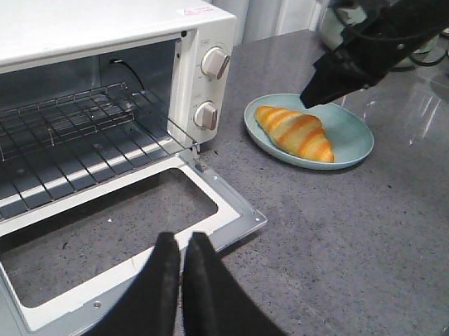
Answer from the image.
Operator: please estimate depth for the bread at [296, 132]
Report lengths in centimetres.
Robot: 60 cm from the camera.
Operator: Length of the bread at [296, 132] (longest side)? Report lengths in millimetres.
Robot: Approximately 116 mm.
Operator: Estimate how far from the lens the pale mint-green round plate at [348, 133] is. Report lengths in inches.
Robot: Depth: 26 in.
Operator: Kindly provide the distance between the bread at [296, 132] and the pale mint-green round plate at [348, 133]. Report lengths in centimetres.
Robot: Looks like 13 cm.
